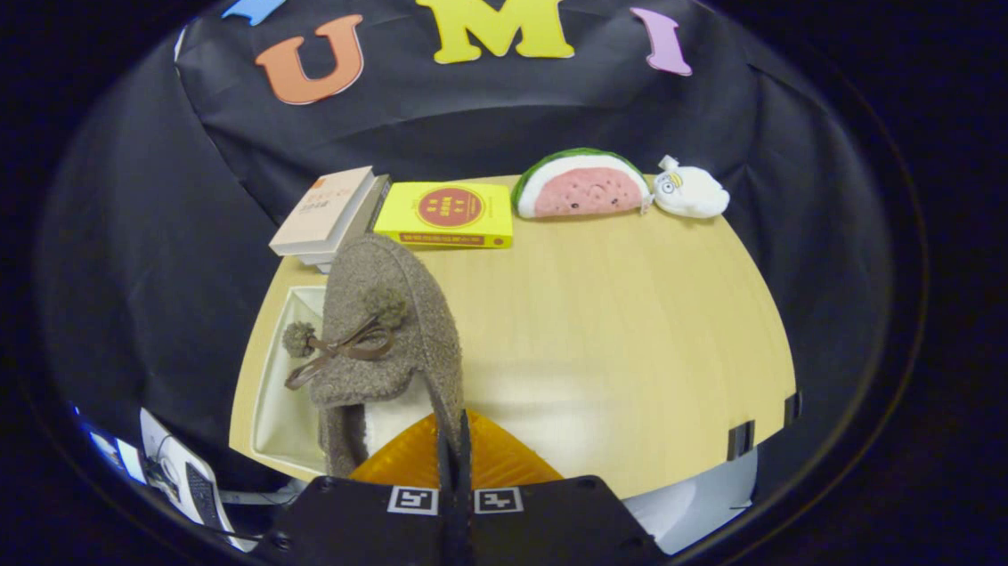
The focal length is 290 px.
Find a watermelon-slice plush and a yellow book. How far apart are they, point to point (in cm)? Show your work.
Watermelon-slice plush: at (582, 182), depth ≈ 49.8 cm
Yellow book: at (440, 214), depth ≈ 55.2 cm
Offset across the image ≈ 28.8 cm
Depth offset = 55.2 − 49.8 = 5.4 cm
Total distance = √(offset across the image² + depth offset²) = √(28.8² + 5.4²) = 29.3 cm
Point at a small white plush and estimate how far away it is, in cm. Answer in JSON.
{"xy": [693, 196], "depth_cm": 46.0}
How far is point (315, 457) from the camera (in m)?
0.30
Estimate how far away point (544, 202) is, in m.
0.54
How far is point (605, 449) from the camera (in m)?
0.28
